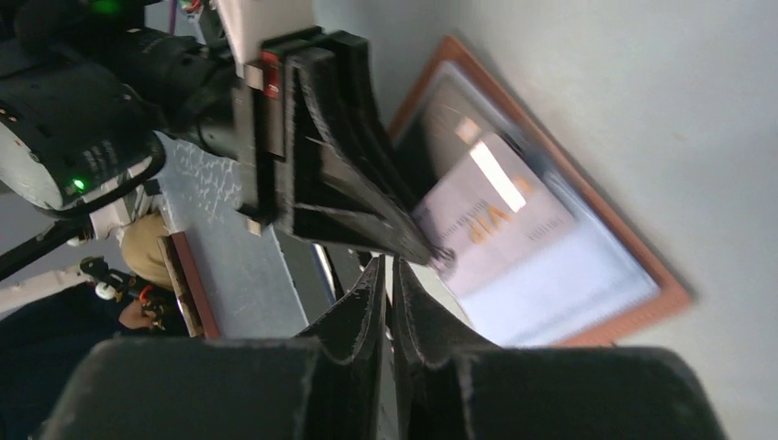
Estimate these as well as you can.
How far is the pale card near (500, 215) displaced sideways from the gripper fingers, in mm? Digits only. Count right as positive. 54
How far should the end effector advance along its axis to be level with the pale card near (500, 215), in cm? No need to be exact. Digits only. 4
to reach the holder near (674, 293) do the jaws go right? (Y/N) Y
